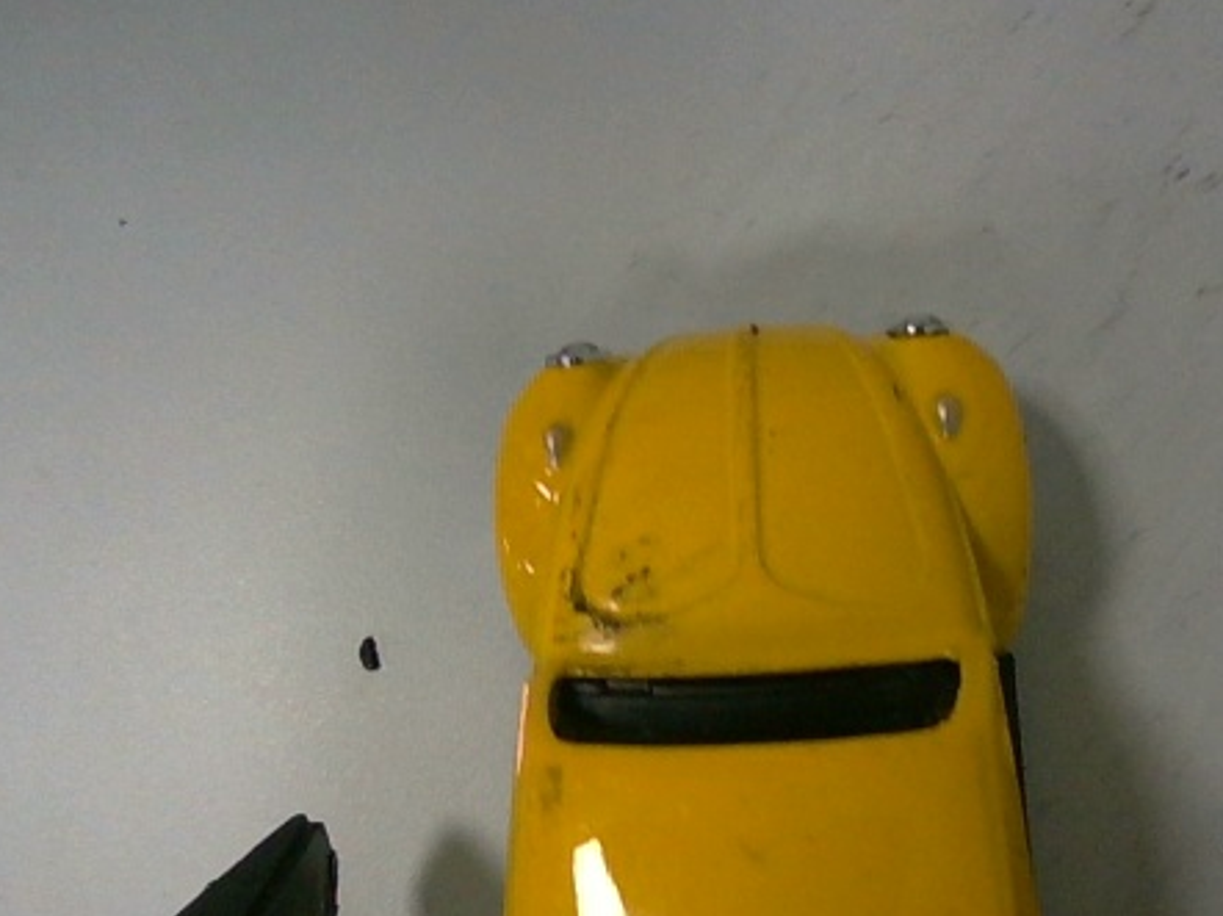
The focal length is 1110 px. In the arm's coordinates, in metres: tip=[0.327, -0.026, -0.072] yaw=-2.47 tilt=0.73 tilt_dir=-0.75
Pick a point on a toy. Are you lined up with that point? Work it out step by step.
Toy: at (762, 790)
Going straight down, the gripper lands at: (737, 827)
Offset right in the picture: about 0.004 m
Offset up in the picture: about 0.003 m
Picture right, in the arm's axes = (cos(yaw), sin(yaw)) = (cos(-2.47), sin(-2.47)) = (-0.783, -0.622)
Picture up, in the arm's axes = (-sin(yaw), cos(yaw)) = (0.622, -0.783)
Move = offset right * picture right + offset up * picture up = 0.004 * (-0.783, -0.622) + 0.003 * (0.622, -0.783) = (-0.001, -0.005) m
New position = tip + move = (0.327, -0.026) + (-0.001, -0.005) = (0.326, -0.031) m
Length of the move = sqrt((-0.001)^2 + (-0.005)^2) = 0.005 m
Lined up (within 0.02 m)? 0.005 < 0.02, so yes
